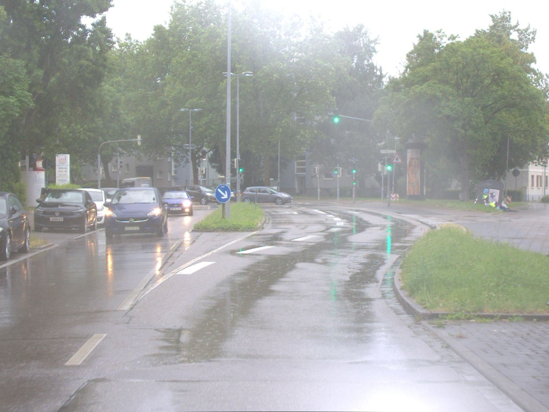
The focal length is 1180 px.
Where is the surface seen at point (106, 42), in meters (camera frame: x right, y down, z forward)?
(-8.38, -8.10, 58.49)

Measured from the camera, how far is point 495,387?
357 inches

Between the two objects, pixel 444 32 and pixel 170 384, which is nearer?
pixel 170 384

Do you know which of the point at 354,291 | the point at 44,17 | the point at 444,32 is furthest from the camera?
the point at 444,32

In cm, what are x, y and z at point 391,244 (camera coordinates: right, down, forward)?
(774, 252, 7799)

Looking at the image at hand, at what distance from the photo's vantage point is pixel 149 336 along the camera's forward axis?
11840mm

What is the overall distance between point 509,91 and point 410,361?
67.4 metres

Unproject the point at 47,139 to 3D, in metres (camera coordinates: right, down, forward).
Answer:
(-11.68, -3.38, 60.35)

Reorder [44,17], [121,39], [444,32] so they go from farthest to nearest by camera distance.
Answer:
[444,32], [121,39], [44,17]

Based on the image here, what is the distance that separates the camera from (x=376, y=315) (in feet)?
45.5

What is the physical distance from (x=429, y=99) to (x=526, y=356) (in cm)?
6192

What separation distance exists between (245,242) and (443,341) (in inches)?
722

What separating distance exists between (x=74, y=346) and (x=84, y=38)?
4986 cm

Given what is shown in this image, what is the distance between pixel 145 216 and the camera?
3414 cm

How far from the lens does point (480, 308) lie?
13.3 m

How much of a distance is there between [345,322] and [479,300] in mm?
1724

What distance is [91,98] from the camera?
60115mm

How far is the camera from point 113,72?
2325 inches

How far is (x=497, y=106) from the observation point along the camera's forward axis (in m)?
73.3

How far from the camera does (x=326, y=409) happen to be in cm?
815

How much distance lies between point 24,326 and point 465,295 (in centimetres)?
509

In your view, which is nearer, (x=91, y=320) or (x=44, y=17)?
(x=91, y=320)

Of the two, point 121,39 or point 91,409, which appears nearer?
point 91,409
